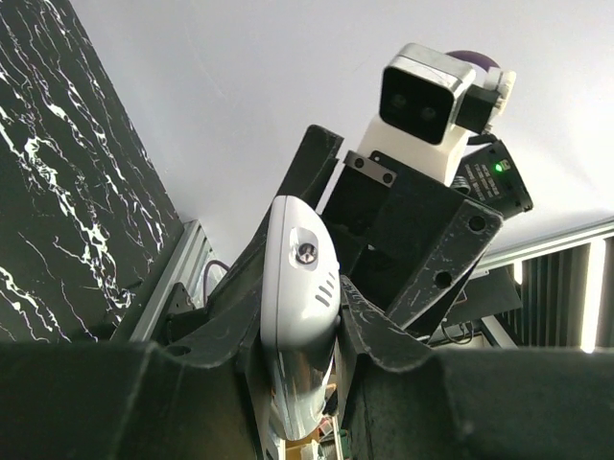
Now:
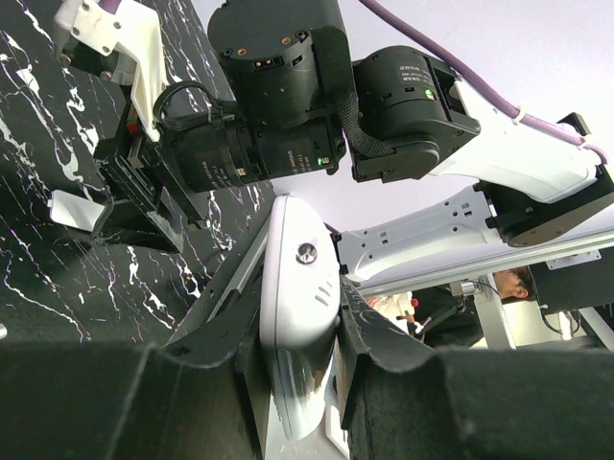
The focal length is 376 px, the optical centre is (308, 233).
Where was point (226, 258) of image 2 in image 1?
[124, 318]
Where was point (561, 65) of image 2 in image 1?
hidden
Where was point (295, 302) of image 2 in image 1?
moved
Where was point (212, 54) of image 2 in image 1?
[102, 71]
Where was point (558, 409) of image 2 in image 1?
on the gripper
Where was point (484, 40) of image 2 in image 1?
hidden
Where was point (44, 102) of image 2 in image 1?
out of view
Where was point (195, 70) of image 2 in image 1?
[79, 94]
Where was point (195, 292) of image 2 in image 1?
hidden
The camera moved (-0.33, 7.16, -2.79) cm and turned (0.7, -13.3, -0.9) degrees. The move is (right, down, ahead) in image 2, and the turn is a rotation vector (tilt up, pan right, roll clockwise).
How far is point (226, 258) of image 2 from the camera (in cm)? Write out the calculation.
Same point in image 1: (124, 318)
Lens distortion: small
Corrected for the turn = (124, 318) rotated by (-0.7, 13.3, 0.9) degrees = (221, 314)
Disparity in y = 314 − 258 = 56 px
Pixels from centre = 314 − 233 = 81 px
Depth = (focal length × move down − pixels from centre × move ahead) / disparity = (376 × 7.16 − 81 × (-2.79)) / 56 = (2692.16 − (-225.99)) / 56 = 2918.15 / 56 = 52.1 cm
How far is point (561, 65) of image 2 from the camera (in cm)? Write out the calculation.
Same point in image 1: hidden, so can't triangulate
Depth by eye ≈ 66.1 cm
